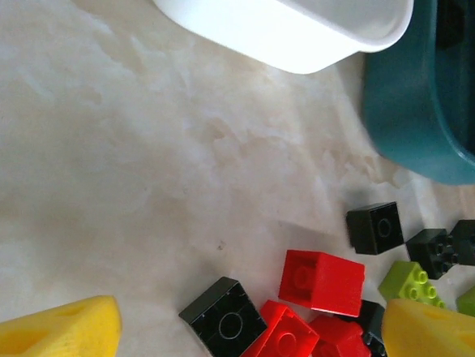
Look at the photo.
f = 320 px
The dark teal plastic tub at (441, 141), when compared with the white tub at (295, 36) in the photo, sits on the right.
For the white tub at (295, 36) versus the dark teal plastic tub at (441, 141) in the camera frame, the vertical direction is up.
